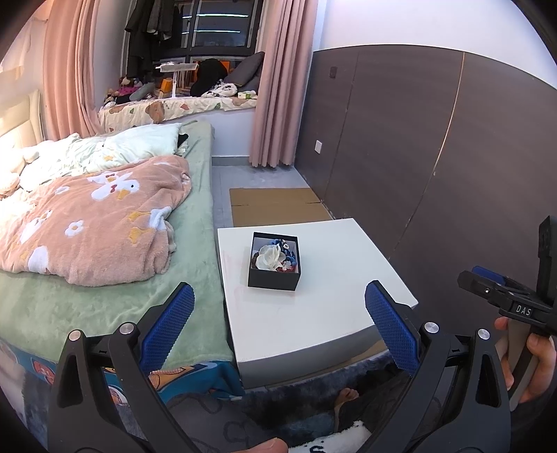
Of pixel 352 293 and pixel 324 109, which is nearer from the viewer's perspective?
pixel 352 293

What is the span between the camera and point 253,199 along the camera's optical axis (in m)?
1.565

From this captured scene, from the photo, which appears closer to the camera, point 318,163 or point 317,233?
point 317,233

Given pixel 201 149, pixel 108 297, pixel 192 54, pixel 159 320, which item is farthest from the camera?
pixel 192 54

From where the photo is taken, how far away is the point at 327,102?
1.395m

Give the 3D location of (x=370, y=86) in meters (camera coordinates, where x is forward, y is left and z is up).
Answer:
(0.946, -0.521, 0.793)

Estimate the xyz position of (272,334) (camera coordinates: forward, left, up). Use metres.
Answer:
(0.364, 0.011, -0.202)

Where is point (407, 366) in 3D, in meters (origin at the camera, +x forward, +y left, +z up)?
(0.061, -0.052, -0.057)

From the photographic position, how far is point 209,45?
182.9cm

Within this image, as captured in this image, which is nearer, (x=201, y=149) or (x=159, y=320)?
(x=159, y=320)

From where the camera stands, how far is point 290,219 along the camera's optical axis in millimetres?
1415

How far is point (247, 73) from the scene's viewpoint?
5.470 ft

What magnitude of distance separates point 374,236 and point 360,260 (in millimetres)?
615

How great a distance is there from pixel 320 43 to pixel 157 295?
213.8 cm

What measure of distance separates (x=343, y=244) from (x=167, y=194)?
0.565 m

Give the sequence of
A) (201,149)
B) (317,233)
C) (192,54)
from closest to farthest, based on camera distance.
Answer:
(317,233) < (201,149) < (192,54)

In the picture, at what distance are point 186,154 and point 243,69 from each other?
1380 millimetres

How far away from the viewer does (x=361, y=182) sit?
116.1 centimetres

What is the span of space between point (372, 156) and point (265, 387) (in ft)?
3.884

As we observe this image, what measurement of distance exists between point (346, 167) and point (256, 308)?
44.90 inches

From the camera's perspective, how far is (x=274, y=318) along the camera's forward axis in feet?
1.292

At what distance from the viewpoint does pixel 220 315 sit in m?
0.386

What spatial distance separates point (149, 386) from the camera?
1.66 inches
